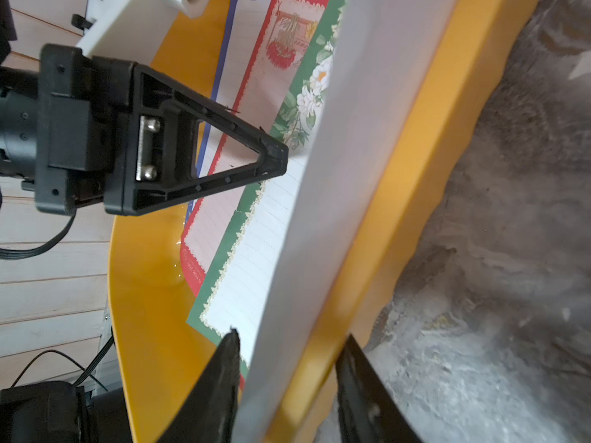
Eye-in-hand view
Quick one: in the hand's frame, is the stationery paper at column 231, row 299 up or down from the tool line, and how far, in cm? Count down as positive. 5.9
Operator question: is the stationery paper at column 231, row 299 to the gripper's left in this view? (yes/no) yes
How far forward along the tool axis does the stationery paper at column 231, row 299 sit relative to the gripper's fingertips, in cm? 7.5
